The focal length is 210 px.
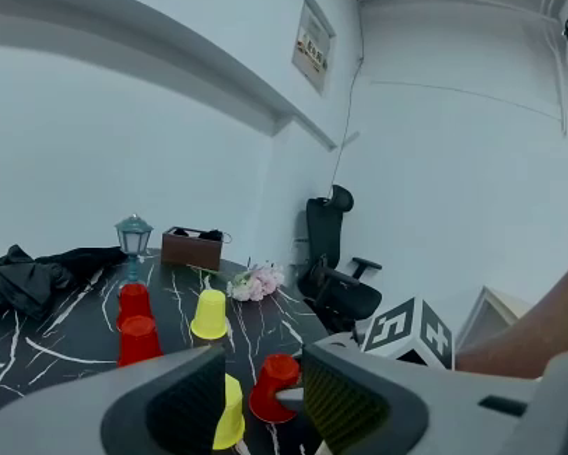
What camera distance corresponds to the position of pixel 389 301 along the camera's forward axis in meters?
1.559

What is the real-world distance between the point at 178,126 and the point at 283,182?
0.696 metres

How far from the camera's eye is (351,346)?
0.230 meters

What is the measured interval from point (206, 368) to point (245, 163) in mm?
1110

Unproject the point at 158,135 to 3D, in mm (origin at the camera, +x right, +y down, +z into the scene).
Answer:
(-455, -352, 673)

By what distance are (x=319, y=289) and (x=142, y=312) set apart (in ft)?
4.074

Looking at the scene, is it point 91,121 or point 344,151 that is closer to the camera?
point 91,121

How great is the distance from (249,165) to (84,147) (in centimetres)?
78.9

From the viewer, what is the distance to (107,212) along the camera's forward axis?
579mm

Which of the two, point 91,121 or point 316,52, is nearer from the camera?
point 91,121

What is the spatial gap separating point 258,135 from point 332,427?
122.6 cm

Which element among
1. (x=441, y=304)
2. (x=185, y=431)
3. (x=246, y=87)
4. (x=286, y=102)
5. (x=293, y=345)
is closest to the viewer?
(x=185, y=431)

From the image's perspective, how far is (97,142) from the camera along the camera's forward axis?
19.60 inches

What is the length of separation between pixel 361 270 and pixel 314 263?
48.8 cm

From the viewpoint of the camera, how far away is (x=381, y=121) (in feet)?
5.085

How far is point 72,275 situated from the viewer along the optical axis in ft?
1.122

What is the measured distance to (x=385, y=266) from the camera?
1579 mm

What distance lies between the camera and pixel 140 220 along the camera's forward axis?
39.6 centimetres

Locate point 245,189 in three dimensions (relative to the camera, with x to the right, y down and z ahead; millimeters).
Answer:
(-212, -213, 1157)

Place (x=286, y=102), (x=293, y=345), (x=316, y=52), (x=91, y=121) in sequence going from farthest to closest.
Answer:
(x=316, y=52) → (x=286, y=102) → (x=91, y=121) → (x=293, y=345)

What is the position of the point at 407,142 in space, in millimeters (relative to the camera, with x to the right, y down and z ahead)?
(949, -657, 1468)

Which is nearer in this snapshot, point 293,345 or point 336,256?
point 293,345

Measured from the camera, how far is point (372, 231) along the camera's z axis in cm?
162.0
